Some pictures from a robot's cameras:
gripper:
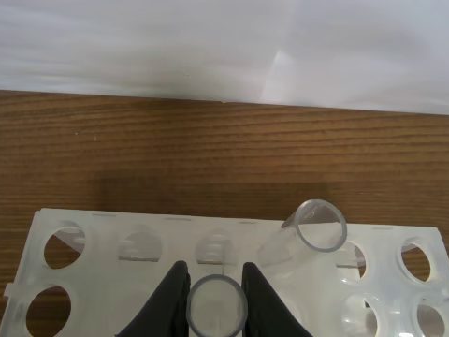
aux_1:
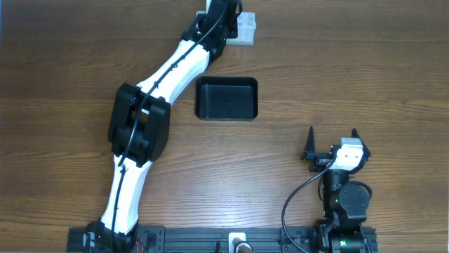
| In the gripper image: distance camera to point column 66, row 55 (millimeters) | 233 |
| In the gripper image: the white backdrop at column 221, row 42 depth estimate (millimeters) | 224 |
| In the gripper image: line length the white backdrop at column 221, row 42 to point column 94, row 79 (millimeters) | 115 |
